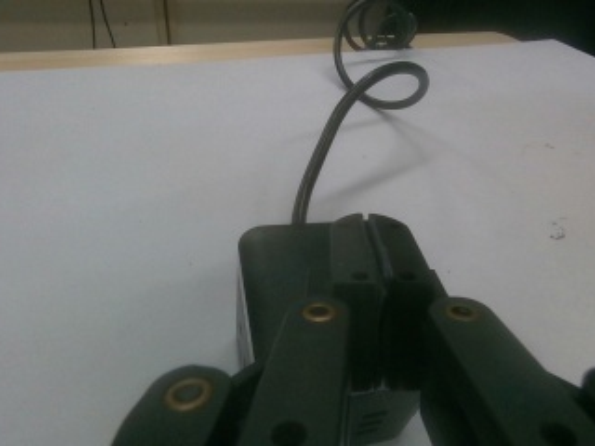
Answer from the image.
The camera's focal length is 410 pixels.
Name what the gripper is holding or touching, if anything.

A dark, boxy object with a cord

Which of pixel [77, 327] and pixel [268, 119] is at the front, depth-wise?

Pixel [77, 327].

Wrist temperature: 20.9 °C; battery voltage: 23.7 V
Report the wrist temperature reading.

The wrist temperature is 20.9 °C.

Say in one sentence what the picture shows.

The picture shows a black gripper at a dark, boxy object with a looping cord on a white surface.

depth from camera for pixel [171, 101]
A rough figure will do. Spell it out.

Thirty-three centimetres.

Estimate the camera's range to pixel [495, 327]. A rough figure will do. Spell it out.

Seven centimetres.

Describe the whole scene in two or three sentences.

A black gripper with brass-coloured rings at its joints reaches over a dark, boxy object on a white surface. A dark cord runs from the back of the object and loops towards the far side of the surface. A strip of light wood and a beige background are visible beyond it.

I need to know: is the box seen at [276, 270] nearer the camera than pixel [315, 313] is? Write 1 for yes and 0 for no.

0

